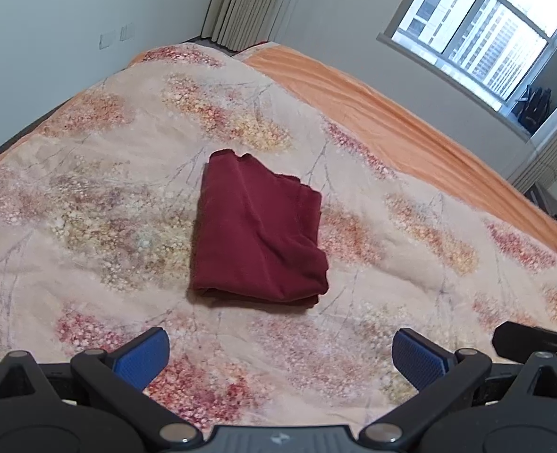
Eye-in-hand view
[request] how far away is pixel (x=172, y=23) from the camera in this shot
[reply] 2.07 m
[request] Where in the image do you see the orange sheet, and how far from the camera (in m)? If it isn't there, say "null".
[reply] (x=396, y=126), 1.35 m
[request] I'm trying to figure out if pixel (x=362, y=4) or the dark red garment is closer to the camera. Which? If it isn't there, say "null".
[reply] the dark red garment
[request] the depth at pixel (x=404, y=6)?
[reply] 2.09 m
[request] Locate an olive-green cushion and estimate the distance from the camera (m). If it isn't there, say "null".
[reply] null
